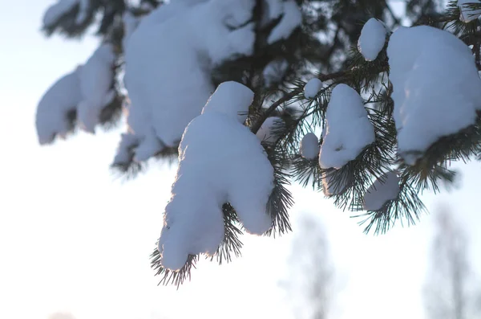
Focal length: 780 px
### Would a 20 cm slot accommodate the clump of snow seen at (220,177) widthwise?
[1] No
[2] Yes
2

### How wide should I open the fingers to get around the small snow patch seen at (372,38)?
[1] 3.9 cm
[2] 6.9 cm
1

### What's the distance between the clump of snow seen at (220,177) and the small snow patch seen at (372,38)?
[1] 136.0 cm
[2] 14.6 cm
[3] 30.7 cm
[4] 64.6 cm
3

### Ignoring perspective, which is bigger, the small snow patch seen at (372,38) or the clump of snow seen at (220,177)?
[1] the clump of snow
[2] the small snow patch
1

